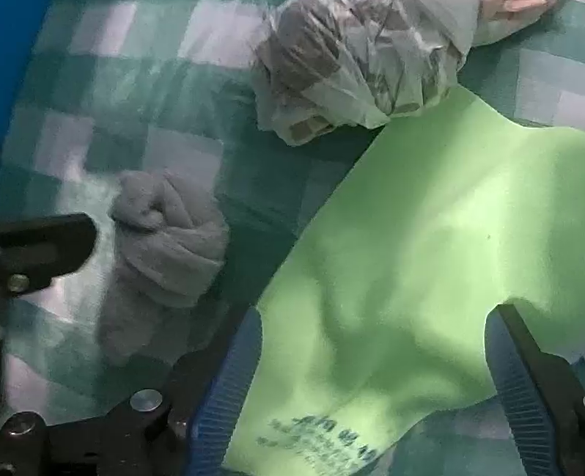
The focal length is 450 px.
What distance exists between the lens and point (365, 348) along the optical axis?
0.466 feet

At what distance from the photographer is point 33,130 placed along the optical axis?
196mm

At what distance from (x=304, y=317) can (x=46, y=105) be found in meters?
0.161

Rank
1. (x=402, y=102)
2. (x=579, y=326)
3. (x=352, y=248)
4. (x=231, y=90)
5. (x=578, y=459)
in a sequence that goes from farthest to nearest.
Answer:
(x=231, y=90) > (x=352, y=248) > (x=402, y=102) > (x=579, y=326) > (x=578, y=459)

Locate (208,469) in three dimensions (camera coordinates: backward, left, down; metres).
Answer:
(-0.079, 0.018, 0.045)

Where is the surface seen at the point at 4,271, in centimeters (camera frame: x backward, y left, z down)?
(-9.1, 6.9, 0.9)

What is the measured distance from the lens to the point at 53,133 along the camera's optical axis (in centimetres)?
19.2

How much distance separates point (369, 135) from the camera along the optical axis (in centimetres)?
15.7

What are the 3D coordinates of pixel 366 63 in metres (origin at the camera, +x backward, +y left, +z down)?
(-0.118, -0.020, -0.048)

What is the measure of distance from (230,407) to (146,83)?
0.141 meters

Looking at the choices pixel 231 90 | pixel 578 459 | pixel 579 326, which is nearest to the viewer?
pixel 578 459

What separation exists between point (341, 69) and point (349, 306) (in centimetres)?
7.4

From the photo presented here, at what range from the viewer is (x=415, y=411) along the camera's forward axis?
140 millimetres

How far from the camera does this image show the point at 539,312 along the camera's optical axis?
0.113m

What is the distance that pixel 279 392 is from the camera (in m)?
0.154

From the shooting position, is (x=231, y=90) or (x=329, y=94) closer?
(x=329, y=94)

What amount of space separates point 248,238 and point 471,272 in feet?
0.261

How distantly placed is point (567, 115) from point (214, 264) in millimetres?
137

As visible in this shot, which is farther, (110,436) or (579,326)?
(579,326)

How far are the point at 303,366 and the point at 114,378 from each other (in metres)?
0.085

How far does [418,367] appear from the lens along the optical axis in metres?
0.135

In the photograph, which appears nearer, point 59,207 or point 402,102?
point 402,102

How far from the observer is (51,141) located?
0.192 m
